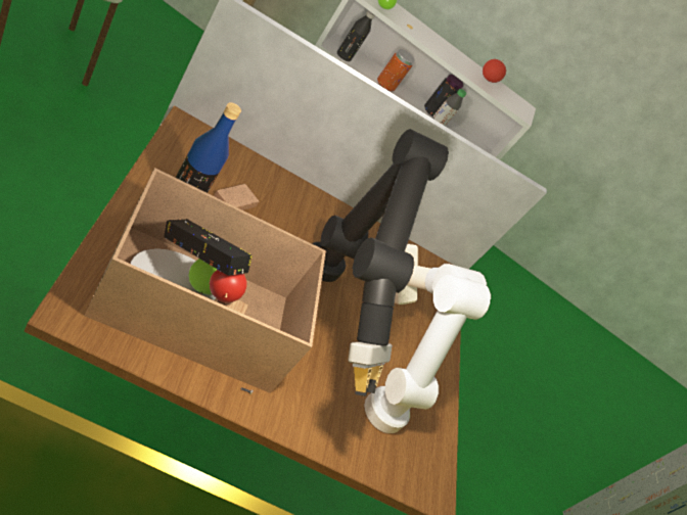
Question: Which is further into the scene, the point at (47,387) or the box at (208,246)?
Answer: point at (47,387)

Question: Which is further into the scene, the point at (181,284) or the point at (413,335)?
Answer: point at (413,335)

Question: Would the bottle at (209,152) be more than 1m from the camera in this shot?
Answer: Yes

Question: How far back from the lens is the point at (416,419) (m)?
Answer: 1.55

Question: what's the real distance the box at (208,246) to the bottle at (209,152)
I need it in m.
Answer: 0.24

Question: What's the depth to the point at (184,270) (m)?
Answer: 1.45

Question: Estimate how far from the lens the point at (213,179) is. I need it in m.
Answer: 1.48

